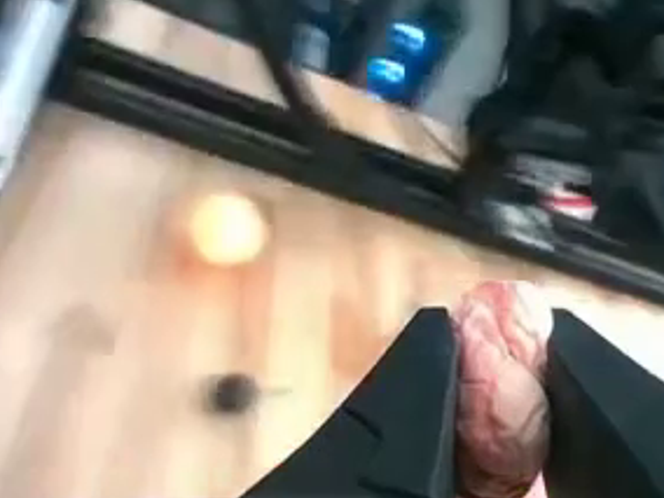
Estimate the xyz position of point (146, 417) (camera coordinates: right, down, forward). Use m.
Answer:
(-0.103, 0.095, 0.454)

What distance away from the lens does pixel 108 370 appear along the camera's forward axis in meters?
0.466

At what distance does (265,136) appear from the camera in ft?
2.170

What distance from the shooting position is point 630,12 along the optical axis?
0.480 m

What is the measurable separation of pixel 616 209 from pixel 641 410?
16.53 inches

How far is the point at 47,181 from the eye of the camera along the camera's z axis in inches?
21.68

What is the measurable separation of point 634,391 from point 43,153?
55.0 centimetres

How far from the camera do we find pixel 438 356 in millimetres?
88

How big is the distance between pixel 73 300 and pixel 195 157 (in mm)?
181

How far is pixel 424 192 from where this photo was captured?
0.701 metres

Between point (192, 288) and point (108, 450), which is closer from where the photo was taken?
point (108, 450)

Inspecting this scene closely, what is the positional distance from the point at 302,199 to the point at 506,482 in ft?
1.847

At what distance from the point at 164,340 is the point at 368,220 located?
22.9 centimetres

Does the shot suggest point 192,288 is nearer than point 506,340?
No

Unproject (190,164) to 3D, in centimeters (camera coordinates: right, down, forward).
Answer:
(-10.9, -6.8, 62.3)

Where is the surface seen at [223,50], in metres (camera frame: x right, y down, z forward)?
(-0.102, -0.193, 0.751)

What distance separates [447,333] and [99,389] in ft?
1.289

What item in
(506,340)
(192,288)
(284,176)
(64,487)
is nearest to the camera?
(506,340)

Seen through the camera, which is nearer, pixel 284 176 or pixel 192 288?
pixel 192 288

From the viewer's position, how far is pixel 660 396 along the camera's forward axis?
75mm

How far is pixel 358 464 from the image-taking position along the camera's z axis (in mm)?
66

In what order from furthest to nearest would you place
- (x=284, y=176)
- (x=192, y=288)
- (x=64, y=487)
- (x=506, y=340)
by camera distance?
1. (x=284, y=176)
2. (x=192, y=288)
3. (x=64, y=487)
4. (x=506, y=340)

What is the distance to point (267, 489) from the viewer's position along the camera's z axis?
63mm
